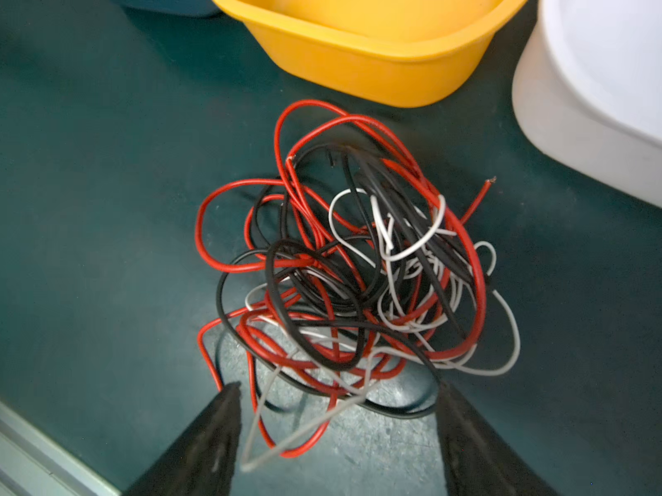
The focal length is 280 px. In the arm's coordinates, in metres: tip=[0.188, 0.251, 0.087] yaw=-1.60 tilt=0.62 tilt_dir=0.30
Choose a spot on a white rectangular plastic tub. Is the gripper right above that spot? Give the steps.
White rectangular plastic tub: at (618, 79)
Where the gripper would land: (350, 367)
Offset right in the image ≈ 0.143 m
Offset up in the image ≈ 0.141 m
Image right, in the arm's axes = (cos(yaw), sin(yaw)) = (cos(-1.60), sin(-1.60)) = (-0.029, -1.000)
Image up, in the arm's axes = (-sin(yaw), cos(yaw)) = (1.000, -0.029)
Move = offset right × image right + offset up × image up = 0.143 × (-0.029, -1.000) + 0.141 × (1.000, -0.029) = (0.137, -0.147) m
Target = tip + move = (0.188, 0.251) + (0.137, -0.147) = (0.325, 0.104) m
Length of the move = √(0.137² + (-0.147)²) = 0.201 m
Lined up (within 0.02 m)? 0.201 ≥ 0.02, so no
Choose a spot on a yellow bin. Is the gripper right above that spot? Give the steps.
Yellow bin: at (395, 52)
Where the gripper would land: (350, 367)
Offset right in the image ≈ 0.023 m
Offset up in the image ≈ 0.127 m
Image right, in the arm's axes = (cos(yaw), sin(yaw)) = (cos(-1.60), sin(-1.60)) = (-0.029, -1.000)
Image up, in the arm's axes = (-sin(yaw), cos(yaw)) = (1.000, -0.029)
Move = offset right × image right + offset up × image up = 0.023 × (-0.029, -1.000) + 0.127 × (1.000, -0.029) = (0.126, -0.027) m
Target = tip + move = (0.188, 0.251) + (0.126, -0.027) = (0.314, 0.224) m
Length of the move = √(0.126² + (-0.027)²) = 0.129 m
Lined up (within 0.02 m)? 0.129 ≥ 0.02, so no
